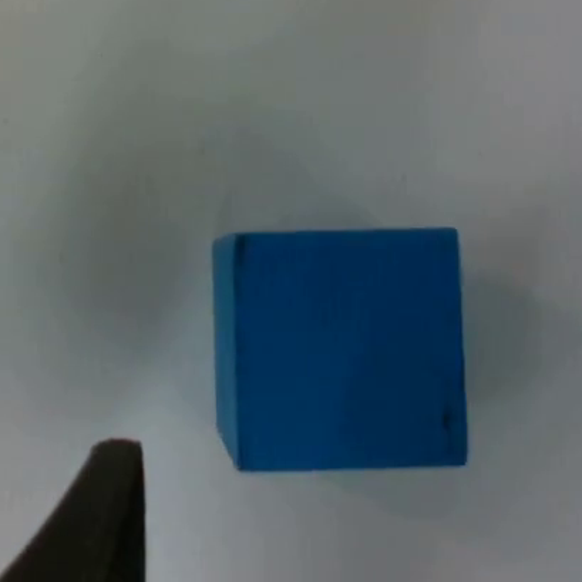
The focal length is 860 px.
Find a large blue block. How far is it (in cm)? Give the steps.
Pixel: (340, 349)
Edges: (335, 231), (343, 468)
Size in pixels = √((343 - 335)² + (468 - 231)²) = 237 px
Actual size ≈ 4.8 cm
Distance from the camera = focal length × actual size / size in pixels = 860 × 4.8 / 237 = 17.4 cm
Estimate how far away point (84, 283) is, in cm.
22.5
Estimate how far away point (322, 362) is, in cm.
17.6
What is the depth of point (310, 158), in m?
0.229
